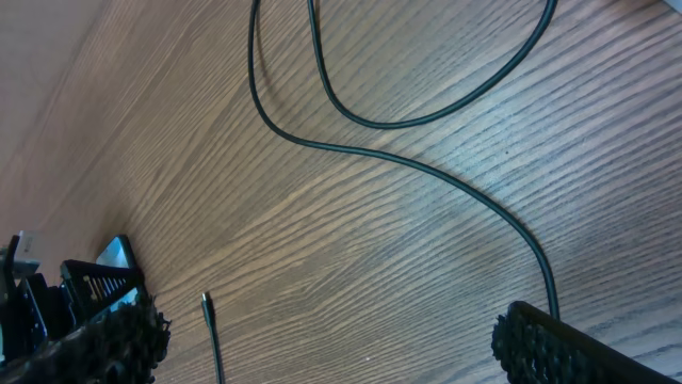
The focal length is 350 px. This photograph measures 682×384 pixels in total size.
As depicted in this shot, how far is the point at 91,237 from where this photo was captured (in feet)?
1.544

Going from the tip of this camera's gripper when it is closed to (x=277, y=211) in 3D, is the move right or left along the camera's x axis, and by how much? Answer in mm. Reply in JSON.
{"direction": "left", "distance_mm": 52}

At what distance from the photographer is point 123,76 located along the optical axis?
42.6cm

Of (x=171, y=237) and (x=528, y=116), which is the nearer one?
(x=528, y=116)

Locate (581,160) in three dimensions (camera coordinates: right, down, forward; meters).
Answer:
(0.134, -0.016, 0.189)

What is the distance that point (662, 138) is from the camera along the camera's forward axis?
0.172 meters

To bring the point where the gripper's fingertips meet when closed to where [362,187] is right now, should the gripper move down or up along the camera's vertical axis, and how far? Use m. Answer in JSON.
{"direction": "up", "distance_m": 0.037}

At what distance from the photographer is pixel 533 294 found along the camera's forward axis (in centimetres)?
20.1

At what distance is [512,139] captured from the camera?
20.6cm

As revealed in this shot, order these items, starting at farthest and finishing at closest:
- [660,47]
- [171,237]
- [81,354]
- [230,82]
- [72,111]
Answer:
[72,111]
[171,237]
[230,82]
[660,47]
[81,354]

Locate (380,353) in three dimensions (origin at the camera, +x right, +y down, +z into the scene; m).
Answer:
(0.031, 0.119, 0.251)

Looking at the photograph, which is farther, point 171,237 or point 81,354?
point 171,237

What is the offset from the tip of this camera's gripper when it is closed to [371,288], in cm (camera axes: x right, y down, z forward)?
(2.5, 3.7, 15.9)

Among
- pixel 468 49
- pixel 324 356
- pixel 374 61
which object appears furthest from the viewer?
pixel 324 356

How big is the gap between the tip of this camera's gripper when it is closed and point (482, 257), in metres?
0.151

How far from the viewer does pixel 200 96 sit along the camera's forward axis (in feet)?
1.151

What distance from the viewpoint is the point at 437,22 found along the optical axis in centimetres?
22.8

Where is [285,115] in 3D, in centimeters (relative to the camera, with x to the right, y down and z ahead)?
(-4.5, -6.3, 29.4)

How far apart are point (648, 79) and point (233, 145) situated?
299 mm

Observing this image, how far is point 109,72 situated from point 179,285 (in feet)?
0.962

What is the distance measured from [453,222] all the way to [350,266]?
0.085 metres

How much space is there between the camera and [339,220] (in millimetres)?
268

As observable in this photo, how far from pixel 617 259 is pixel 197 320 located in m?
0.355

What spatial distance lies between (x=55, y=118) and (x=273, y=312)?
1.595ft

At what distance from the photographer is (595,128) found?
18.6cm

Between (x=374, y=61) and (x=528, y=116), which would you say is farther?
(x=374, y=61)

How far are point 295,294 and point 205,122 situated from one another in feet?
0.634
